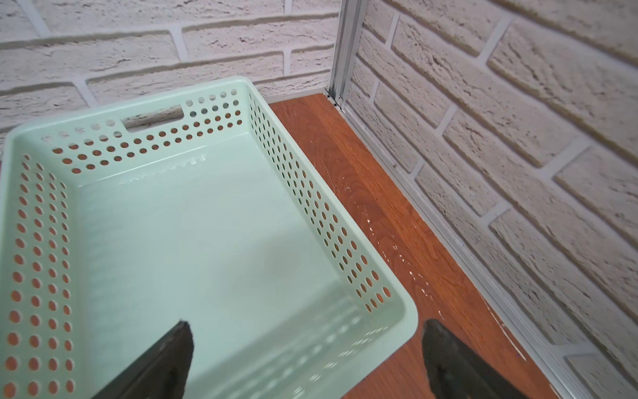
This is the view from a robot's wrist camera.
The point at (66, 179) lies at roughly 27.9 centimetres from the camera.
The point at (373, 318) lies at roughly 23.0 centimetres from the camera.
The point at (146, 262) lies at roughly 25.4 centimetres from the camera.
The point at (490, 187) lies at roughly 29.3 centimetres from the camera.
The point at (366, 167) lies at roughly 37.8 centimetres from the camera.
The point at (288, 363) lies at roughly 21.9 centimetres from the camera.
